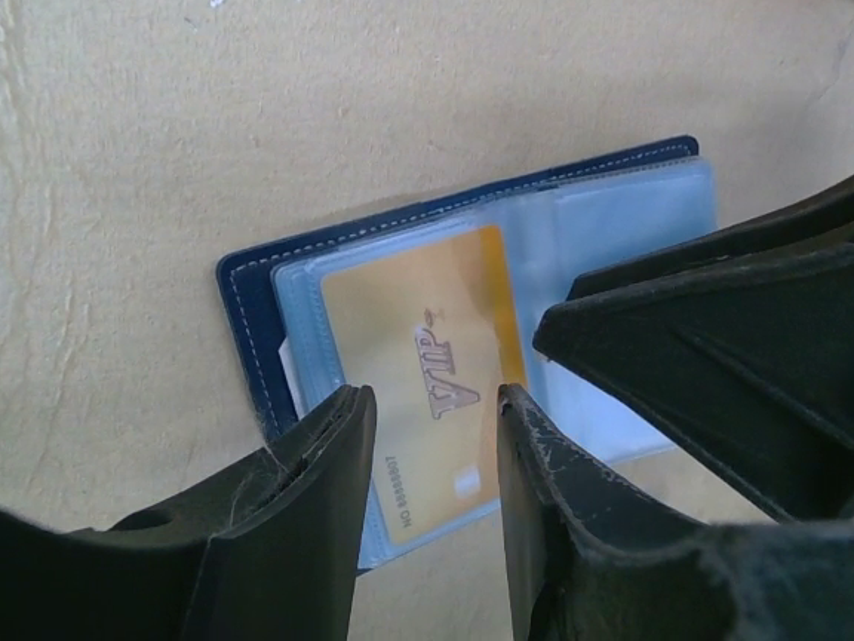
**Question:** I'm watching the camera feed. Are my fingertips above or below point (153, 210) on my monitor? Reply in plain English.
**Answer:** In the photo, the fingertips are below point (153, 210).

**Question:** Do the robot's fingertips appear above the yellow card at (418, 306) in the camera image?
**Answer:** No.

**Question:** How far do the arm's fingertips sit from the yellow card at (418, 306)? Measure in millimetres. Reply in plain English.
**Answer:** My estimate: 36 millimeters.

